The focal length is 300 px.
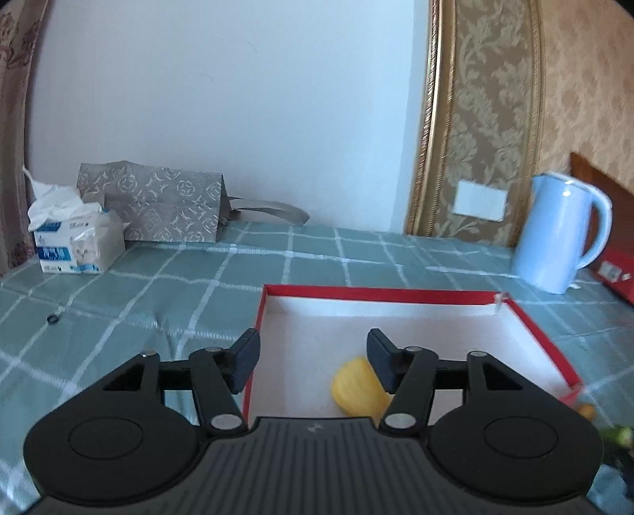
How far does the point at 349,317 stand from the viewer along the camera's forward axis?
1.082 ft

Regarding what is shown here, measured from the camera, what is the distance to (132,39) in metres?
0.538

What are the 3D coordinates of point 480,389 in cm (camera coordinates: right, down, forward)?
(4.6, 3.5, 6.8)

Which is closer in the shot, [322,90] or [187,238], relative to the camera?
[187,238]

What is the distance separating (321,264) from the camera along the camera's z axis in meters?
0.461

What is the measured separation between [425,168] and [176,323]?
0.630 metres

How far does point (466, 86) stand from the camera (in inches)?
22.85

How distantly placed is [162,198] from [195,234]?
0.087 m

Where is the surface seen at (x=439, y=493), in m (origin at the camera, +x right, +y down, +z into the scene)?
(0.022, 0.040, 0.037)

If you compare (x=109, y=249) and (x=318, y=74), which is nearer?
(x=109, y=249)

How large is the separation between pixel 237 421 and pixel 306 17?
2.773 ft

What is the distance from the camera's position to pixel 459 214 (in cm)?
71.9

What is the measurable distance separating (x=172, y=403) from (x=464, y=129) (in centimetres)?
79.5

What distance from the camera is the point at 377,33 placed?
595 millimetres

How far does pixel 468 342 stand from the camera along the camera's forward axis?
0.988 feet

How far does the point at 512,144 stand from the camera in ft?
2.110

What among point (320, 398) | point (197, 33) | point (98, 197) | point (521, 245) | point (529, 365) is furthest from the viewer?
point (197, 33)

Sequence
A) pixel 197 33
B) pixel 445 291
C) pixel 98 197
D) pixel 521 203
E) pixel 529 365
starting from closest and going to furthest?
pixel 529 365
pixel 445 291
pixel 98 197
pixel 197 33
pixel 521 203

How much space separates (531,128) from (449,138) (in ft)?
0.997

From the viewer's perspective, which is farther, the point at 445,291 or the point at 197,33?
the point at 197,33

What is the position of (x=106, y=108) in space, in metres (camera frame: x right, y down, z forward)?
(-0.599, -0.450, 0.613)

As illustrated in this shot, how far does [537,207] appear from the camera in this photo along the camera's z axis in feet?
1.550

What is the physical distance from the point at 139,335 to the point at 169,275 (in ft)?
0.425
